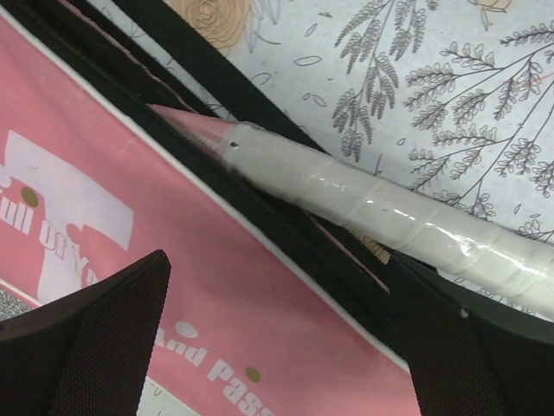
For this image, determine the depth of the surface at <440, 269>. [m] 0.164 m.
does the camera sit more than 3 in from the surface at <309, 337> Yes.
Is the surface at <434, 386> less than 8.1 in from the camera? Yes.
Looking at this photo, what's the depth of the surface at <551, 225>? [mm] 164 mm.
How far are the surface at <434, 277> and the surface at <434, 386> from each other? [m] 0.031 m.
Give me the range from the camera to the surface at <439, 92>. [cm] 16.6 cm.
